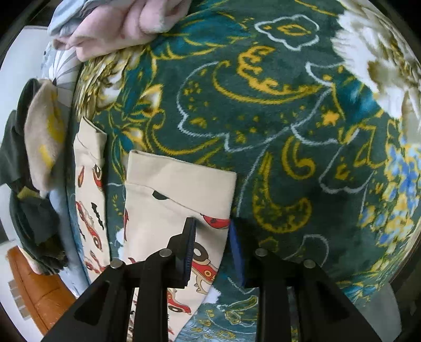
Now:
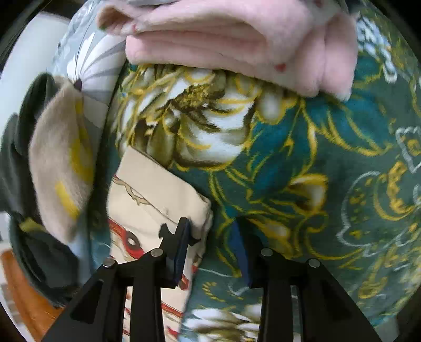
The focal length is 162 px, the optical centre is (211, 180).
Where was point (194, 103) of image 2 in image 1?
[105, 74]
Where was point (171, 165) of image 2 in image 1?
[94, 114]
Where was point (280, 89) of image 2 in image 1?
[141, 46]
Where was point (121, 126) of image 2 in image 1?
[78, 102]
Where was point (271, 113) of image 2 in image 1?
[133, 63]
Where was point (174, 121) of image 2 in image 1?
[97, 88]
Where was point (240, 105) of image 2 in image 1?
[122, 66]
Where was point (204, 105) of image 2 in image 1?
[109, 73]
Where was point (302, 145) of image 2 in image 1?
[147, 72]
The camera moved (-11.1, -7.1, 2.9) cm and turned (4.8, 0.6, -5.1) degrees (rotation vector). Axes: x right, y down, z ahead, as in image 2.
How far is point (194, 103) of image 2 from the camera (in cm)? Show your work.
Match in image 1: (105, 74)
Lens distortion: too large to triangulate
Depth ≈ 11.8 cm
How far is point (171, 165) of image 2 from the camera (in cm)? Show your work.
Match in image 1: (94, 114)
Lens distortion: too large to triangulate
Depth ≈ 12.8 cm
